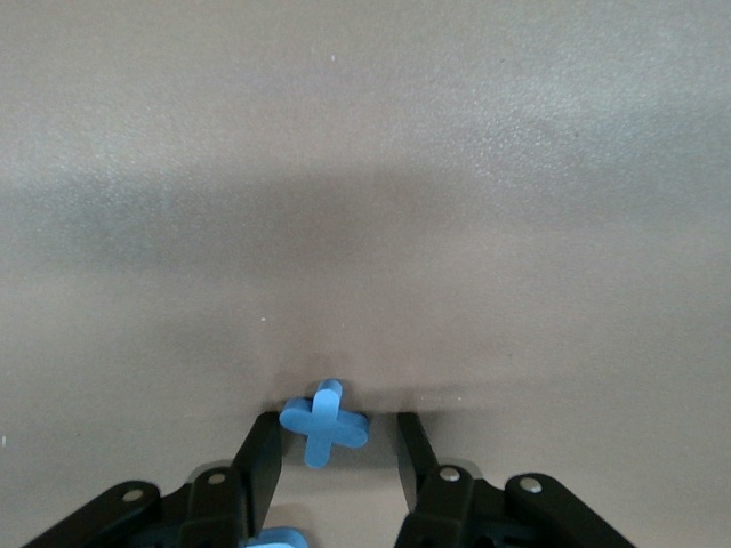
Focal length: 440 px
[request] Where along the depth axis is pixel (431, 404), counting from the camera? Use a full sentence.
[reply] Seen from the camera, pixel (431, 404) lies at a depth of 15.1 cm.
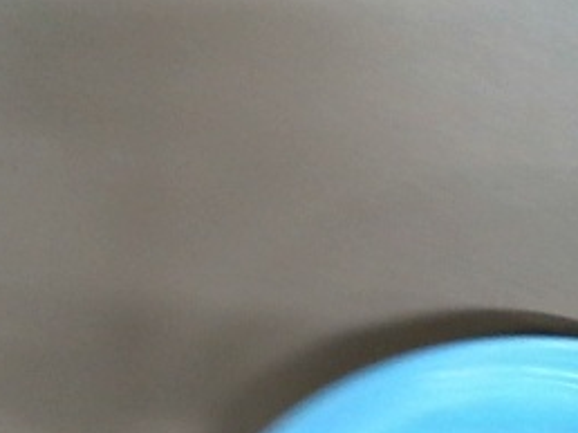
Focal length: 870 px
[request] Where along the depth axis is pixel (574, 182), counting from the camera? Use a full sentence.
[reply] Seen from the camera, pixel (574, 182) lies at a depth of 23.6 cm.
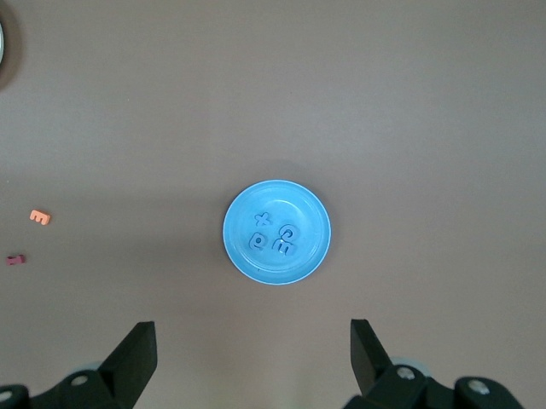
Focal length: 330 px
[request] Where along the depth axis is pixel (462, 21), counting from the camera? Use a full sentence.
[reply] Seen from the camera, pixel (462, 21) lies at a depth of 57.1 cm.
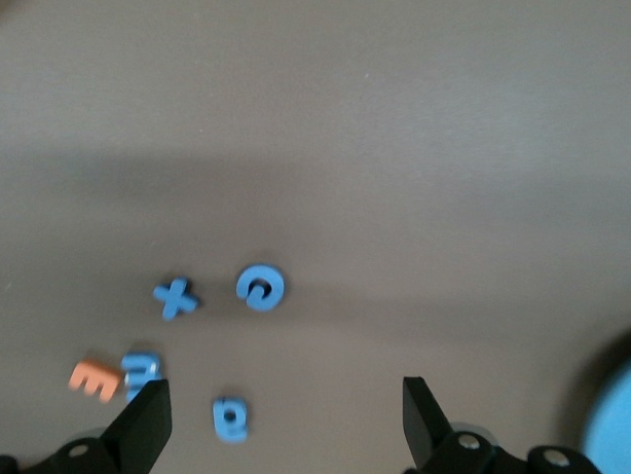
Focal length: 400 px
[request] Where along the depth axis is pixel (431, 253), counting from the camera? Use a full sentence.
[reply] Seen from the camera, pixel (431, 253) lies at a depth of 27.9 cm.
